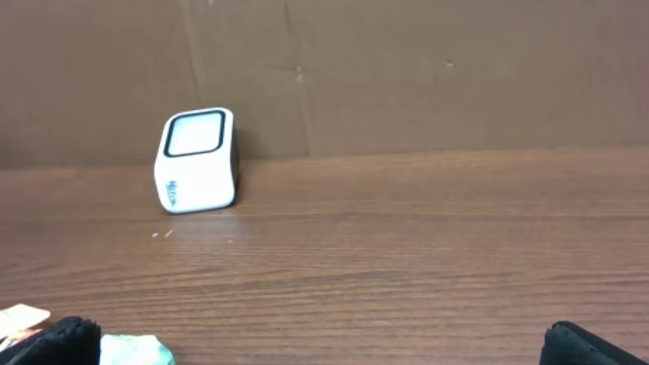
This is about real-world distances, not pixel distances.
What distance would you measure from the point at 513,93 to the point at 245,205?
1.152 ft

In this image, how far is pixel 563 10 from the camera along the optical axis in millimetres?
508

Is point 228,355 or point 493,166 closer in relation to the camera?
point 228,355

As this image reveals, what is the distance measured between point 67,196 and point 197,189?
23.4cm

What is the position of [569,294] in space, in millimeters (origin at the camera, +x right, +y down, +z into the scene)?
(187, 85, 355)

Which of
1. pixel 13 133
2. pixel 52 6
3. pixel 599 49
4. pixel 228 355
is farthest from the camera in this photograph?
pixel 13 133

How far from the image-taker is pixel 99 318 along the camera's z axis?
0.40 meters

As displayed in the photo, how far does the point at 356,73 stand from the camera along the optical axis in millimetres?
588

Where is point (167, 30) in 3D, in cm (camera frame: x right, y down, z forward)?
(-21.2, -20.5, 62.0)

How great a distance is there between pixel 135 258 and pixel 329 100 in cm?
30.5

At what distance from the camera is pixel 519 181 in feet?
1.70

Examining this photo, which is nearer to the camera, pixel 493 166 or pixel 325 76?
pixel 493 166

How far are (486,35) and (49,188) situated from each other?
635 millimetres

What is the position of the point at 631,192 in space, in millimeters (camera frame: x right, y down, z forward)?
(311, 10, 469)

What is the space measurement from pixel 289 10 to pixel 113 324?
400 mm

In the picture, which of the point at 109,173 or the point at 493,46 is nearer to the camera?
the point at 493,46

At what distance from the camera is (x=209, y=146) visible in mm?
546

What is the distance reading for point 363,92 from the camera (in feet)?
1.96

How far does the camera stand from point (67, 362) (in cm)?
8.5

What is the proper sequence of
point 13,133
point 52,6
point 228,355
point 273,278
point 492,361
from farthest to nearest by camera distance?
point 13,133, point 52,6, point 273,278, point 228,355, point 492,361

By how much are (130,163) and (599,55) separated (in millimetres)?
663

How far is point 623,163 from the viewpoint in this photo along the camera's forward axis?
0.53 metres

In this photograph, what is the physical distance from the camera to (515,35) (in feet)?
1.74
